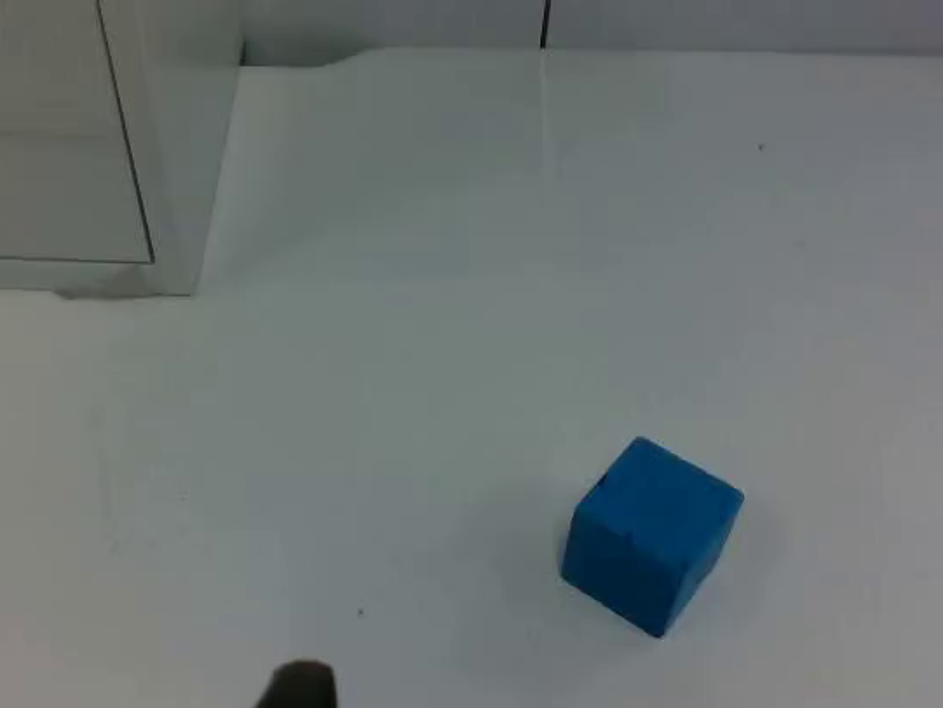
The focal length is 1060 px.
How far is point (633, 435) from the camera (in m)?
0.504
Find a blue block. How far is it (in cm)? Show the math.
Location: (651, 532)
Endpoints: (602, 603), (691, 463)
Size in the image = √((691 - 602)² + (603 - 463)²) = 166 px
Real size ≈ 6.8 cm
Distance from the camera = focal length · real size / size in the image = 1060 · 6.8 / 166 = 43.4 cm
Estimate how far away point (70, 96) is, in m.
0.474
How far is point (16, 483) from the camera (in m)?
0.484
